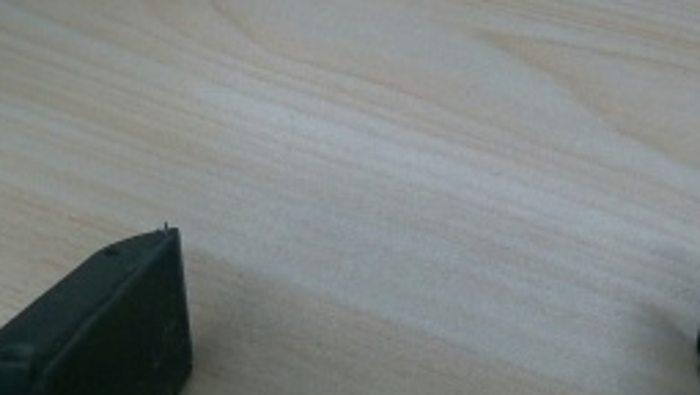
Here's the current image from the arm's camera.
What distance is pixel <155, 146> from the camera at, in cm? It's about 12.5 cm away.
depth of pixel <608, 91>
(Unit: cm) 12.5 cm.
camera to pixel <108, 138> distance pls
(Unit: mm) It's roughly 127 mm from the lens.
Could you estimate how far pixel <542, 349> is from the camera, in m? Roughly 0.098 m.
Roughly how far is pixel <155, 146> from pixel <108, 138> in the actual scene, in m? About 0.010 m.
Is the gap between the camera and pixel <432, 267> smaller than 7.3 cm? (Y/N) N
